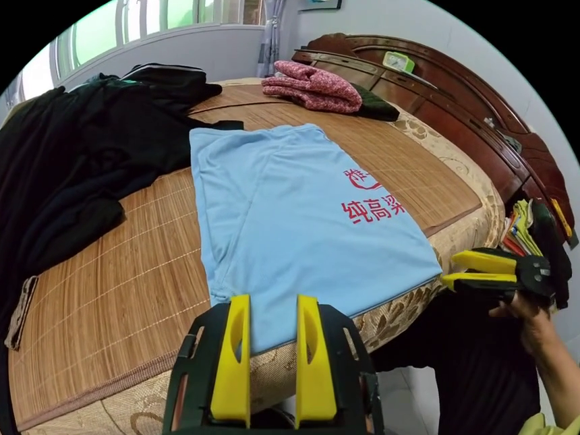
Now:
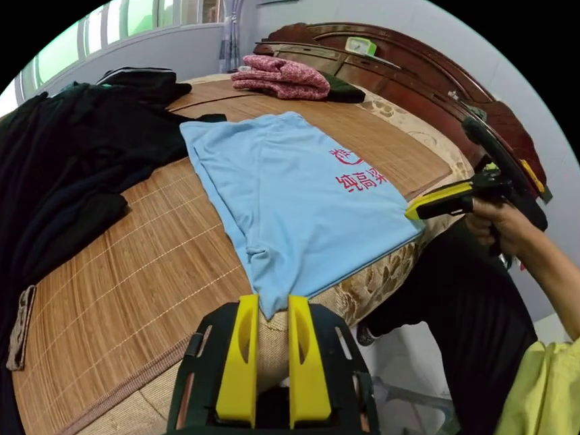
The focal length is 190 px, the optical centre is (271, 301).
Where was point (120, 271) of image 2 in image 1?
[102, 283]
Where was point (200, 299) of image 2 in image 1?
[163, 330]
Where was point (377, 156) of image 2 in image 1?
[399, 180]
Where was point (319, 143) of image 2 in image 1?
[334, 162]
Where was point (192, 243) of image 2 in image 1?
[169, 266]
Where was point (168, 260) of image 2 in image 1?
[144, 281]
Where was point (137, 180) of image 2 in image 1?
[139, 186]
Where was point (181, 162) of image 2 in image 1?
[184, 172]
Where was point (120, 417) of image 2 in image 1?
[85, 417]
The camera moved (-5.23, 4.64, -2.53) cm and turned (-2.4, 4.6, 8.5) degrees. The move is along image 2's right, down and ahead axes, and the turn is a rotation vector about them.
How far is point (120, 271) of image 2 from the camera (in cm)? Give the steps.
Match in image 1: (102, 283)
Lens distortion: too large to triangulate
Depth by eye ≈ 21.8 cm
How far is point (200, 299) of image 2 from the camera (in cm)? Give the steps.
Match in image 1: (163, 330)
Lens distortion: too large to triangulate
Depth by eye ≈ 21.5 cm
